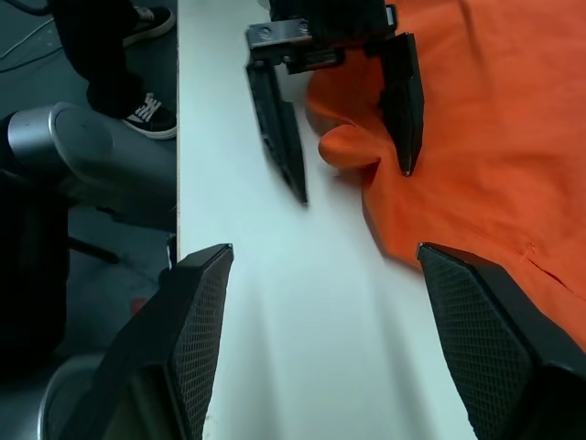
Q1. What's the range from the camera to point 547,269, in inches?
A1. 6.7in

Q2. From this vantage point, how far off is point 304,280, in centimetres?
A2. 17.0cm

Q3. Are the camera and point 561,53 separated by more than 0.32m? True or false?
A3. False

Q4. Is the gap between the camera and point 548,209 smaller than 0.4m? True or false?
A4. True

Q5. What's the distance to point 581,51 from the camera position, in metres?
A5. 0.226m

